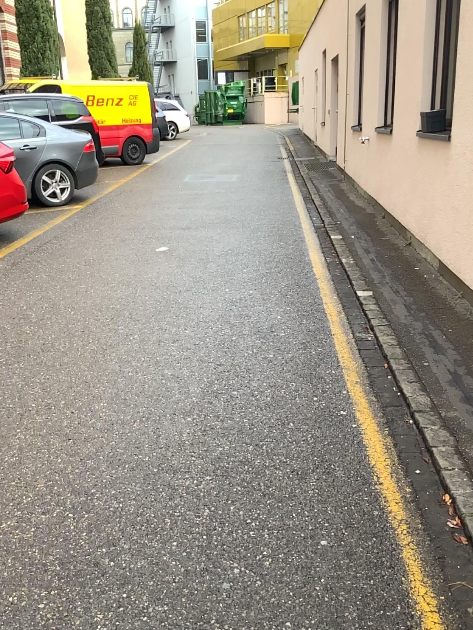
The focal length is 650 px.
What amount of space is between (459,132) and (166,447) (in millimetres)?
3123

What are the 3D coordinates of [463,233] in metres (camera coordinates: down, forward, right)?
(-0.58, 4.72, 1.63)

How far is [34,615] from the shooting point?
201 cm

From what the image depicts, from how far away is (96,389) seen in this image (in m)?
3.62

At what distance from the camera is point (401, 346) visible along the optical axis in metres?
4.12

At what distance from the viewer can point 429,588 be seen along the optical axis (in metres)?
2.13

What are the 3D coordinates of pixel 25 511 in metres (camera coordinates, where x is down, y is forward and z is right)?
(0.78, 2.53, -0.83)

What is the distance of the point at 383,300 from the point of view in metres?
4.99

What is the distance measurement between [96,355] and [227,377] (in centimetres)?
90

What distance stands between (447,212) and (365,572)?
3381mm

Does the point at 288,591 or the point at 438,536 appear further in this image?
the point at 438,536

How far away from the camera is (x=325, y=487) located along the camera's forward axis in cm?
270

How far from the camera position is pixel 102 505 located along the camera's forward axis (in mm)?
2568

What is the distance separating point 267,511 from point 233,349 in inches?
68.6

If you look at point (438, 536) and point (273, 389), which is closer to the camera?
point (438, 536)

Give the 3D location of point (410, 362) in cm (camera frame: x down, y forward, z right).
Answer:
(28, 388, 104)

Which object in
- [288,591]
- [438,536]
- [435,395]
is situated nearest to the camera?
[288,591]

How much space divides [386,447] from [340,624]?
115cm

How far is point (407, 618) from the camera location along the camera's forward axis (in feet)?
6.56

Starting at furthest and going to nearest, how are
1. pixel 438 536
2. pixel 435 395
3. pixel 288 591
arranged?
pixel 435 395 → pixel 438 536 → pixel 288 591

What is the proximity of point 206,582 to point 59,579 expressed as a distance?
497mm

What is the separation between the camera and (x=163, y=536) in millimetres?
2387
